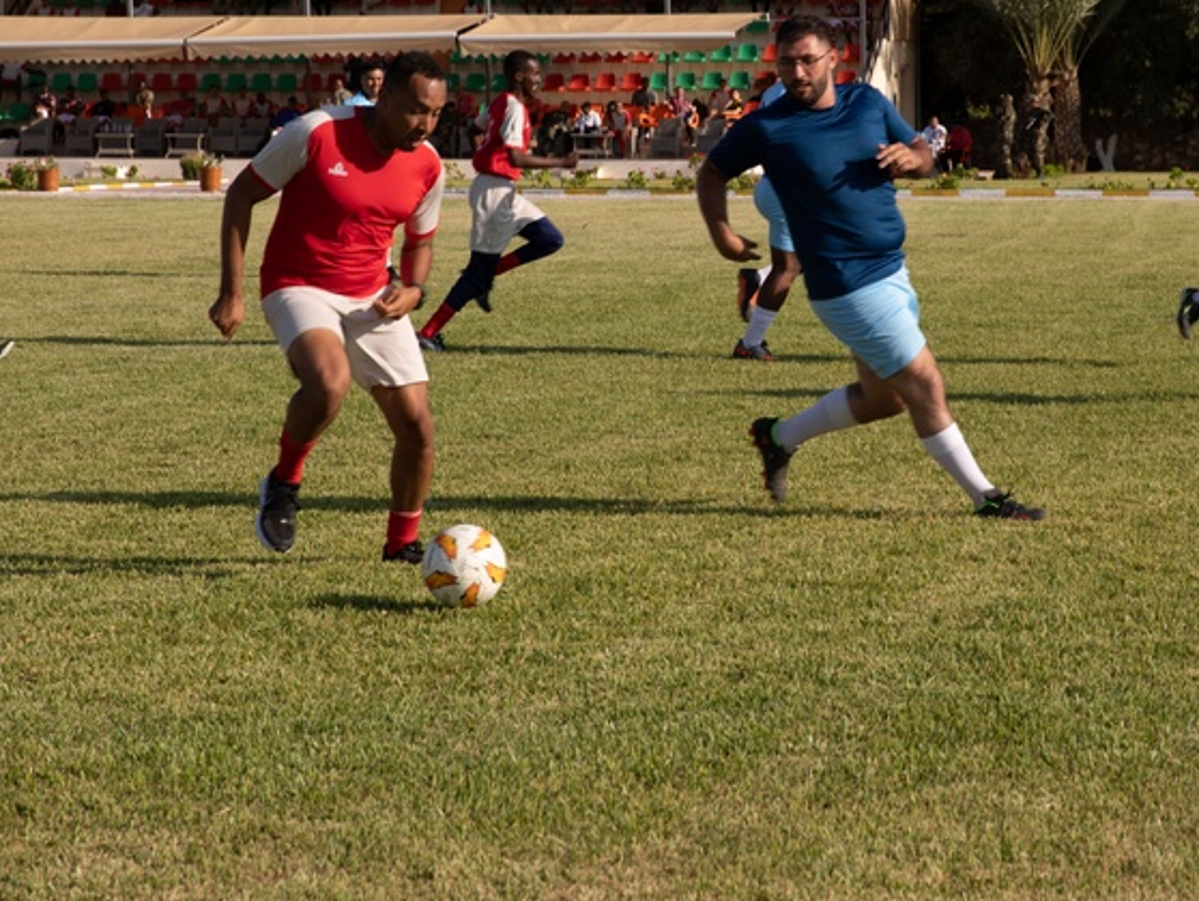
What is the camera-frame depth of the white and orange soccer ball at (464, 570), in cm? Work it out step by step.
Edge pixels: (420, 567), (507, 567)
True size parallel to the image plane ~ 27.4 cm
Size in the image = 507 - 420 = 87 px
Focal length ~ 2070 px
Distance = focal length * true size / size in the image = 2070 * 27.4 / 87 = 651.9 cm
